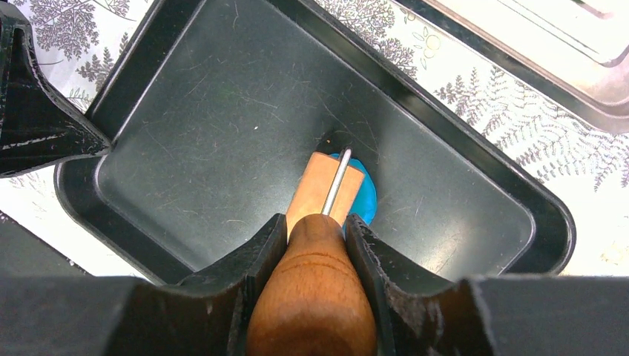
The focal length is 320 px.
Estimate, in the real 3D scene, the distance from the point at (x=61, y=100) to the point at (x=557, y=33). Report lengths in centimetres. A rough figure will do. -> 34
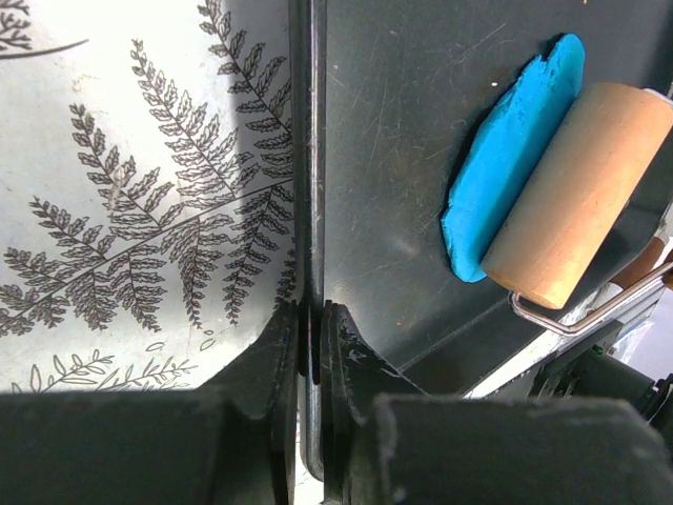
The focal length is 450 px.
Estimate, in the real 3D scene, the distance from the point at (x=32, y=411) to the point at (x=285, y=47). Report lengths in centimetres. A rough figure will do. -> 10
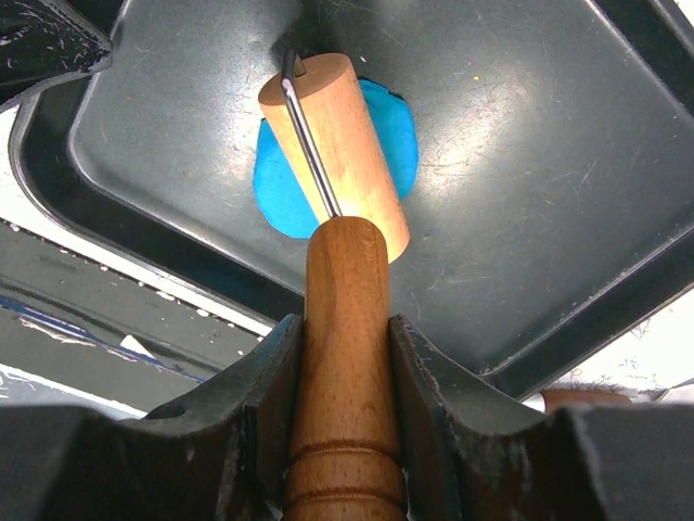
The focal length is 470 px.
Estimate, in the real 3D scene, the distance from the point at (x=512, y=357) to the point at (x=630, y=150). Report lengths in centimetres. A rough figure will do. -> 17
